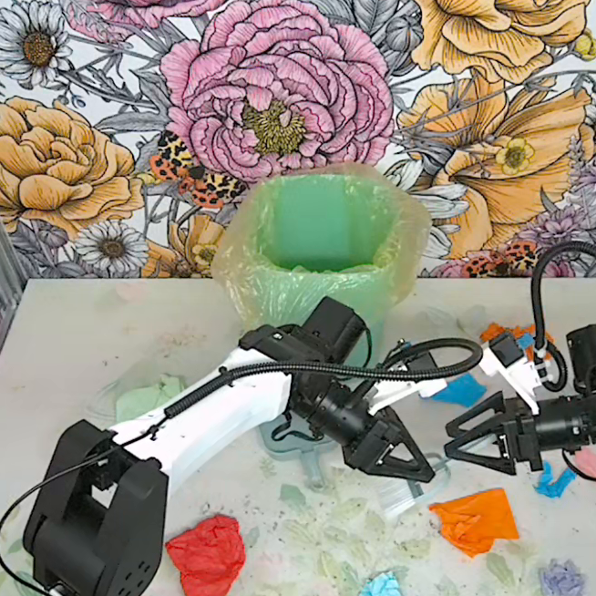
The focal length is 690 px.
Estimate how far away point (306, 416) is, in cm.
75.2
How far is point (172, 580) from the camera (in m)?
0.883
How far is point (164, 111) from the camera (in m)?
1.010
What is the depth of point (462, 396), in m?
1.076
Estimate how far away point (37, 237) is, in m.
1.186
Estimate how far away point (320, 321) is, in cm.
74.8
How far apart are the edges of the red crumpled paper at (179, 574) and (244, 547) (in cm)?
8.7
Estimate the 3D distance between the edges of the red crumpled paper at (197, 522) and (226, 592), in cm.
9.7
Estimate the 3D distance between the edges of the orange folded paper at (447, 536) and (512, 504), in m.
0.109
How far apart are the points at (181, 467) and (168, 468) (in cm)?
2.2
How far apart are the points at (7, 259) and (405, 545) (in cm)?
80.8
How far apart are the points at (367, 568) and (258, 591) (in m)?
0.145
